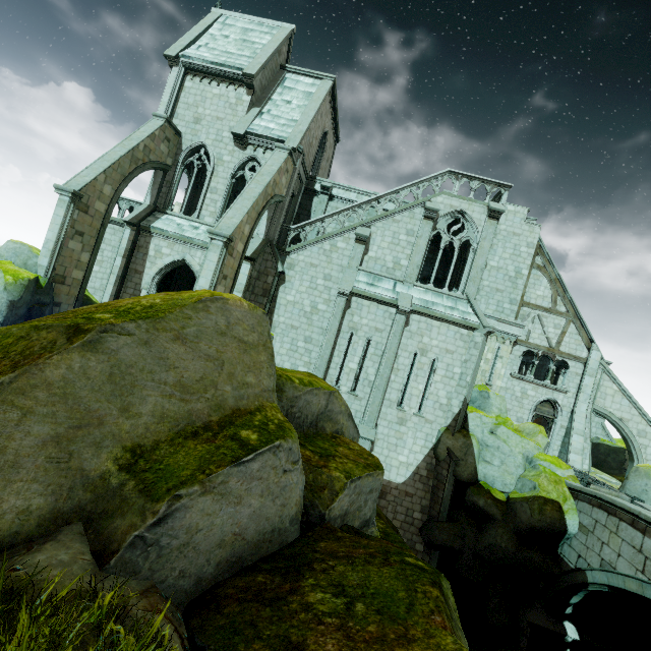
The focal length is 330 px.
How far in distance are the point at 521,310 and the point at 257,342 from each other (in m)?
19.5

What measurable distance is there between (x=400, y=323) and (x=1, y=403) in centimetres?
1459

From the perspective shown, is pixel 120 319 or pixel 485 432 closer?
pixel 120 319

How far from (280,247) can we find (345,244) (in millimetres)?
3660

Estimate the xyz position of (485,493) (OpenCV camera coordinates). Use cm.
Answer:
(691, 726, 1403)

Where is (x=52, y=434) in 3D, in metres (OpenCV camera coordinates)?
(-3.09, 1.24, 3.68)

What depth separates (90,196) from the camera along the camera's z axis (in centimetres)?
1436

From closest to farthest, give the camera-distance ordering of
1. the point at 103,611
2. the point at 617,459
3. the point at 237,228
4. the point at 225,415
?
1. the point at 103,611
2. the point at 225,415
3. the point at 237,228
4. the point at 617,459

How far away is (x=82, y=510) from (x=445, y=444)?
15.3m

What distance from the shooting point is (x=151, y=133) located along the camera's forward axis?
16.5m

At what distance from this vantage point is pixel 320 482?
241 inches

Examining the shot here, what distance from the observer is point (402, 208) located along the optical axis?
17844 millimetres

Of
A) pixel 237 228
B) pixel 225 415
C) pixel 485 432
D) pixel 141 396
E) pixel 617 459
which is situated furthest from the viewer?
pixel 617 459

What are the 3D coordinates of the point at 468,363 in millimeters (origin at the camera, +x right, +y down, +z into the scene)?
(7080, 1890, 16125)

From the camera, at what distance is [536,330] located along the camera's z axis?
20.1 m

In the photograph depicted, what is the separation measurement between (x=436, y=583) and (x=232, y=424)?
343 centimetres

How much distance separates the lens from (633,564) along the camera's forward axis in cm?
991

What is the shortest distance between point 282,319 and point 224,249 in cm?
612

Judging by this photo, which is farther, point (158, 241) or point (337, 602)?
point (158, 241)

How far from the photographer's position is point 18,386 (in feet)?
12.1

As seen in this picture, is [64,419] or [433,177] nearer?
[64,419]

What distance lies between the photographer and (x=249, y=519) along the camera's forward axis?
14.4 feet

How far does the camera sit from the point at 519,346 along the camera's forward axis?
66.1 ft
